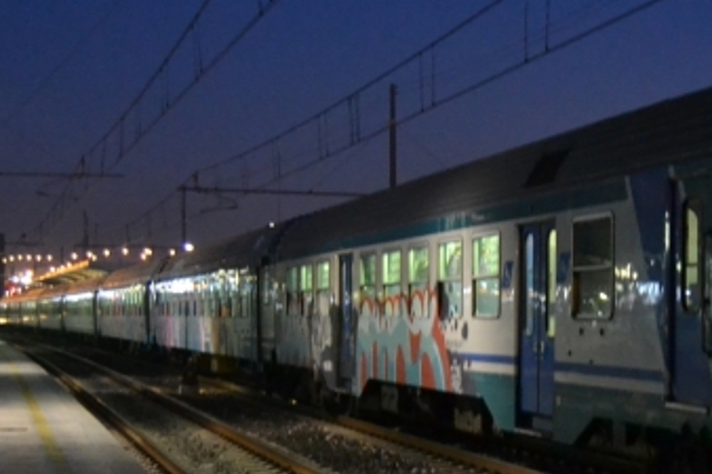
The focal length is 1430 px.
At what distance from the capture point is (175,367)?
46143 millimetres

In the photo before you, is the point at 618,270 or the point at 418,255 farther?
the point at 418,255

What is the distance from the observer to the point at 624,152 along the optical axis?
38.4 feet

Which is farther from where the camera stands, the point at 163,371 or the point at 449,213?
the point at 163,371

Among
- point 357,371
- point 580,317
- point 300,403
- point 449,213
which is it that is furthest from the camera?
point 300,403

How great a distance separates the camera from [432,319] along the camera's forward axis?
16.7 m

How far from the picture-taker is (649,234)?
1089cm

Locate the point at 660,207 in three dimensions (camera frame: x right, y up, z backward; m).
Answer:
(2.31, 0.23, -10.70)

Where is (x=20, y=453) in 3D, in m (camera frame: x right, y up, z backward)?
(-3.86, -2.52, -16.92)

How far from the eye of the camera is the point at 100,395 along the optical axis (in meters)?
31.1

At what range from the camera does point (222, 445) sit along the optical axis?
20.1m

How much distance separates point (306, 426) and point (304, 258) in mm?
2909

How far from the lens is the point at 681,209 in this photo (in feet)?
34.1

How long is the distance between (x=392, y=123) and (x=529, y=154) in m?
18.0

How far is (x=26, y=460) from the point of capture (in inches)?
639

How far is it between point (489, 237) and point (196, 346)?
21.4m

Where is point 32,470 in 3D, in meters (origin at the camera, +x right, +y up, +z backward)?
(-3.35, -2.44, -15.19)

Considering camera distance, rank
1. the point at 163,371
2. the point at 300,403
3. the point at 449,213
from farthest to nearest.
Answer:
1. the point at 163,371
2. the point at 300,403
3. the point at 449,213

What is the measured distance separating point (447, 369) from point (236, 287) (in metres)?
14.1

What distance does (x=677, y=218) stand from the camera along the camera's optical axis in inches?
410

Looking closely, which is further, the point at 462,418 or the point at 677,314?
the point at 462,418

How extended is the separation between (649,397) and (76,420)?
42.5 ft

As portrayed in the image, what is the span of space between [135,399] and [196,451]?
35.9 feet
